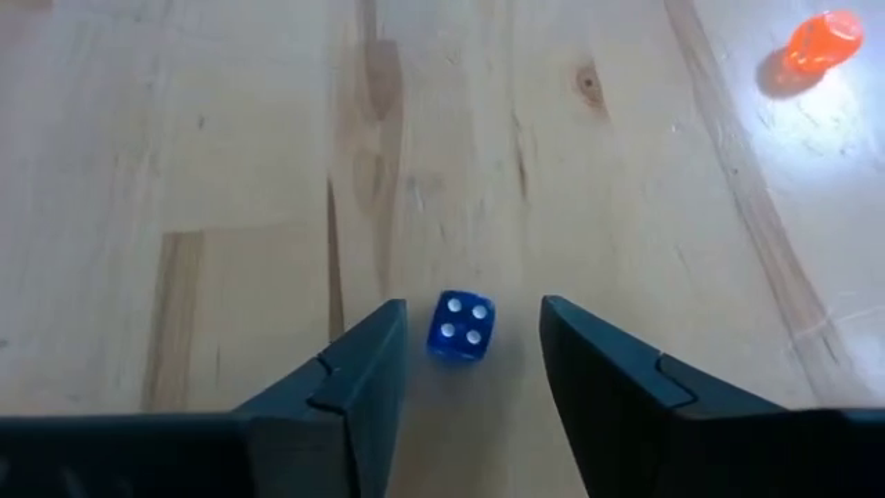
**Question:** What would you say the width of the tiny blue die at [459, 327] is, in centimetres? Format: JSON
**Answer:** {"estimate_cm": 1.3}

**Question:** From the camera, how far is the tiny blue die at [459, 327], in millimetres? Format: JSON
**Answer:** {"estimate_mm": 102}

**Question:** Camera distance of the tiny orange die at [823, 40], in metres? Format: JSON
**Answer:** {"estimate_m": 0.147}

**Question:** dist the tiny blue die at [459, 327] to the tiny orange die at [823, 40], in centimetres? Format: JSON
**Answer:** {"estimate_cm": 15.6}

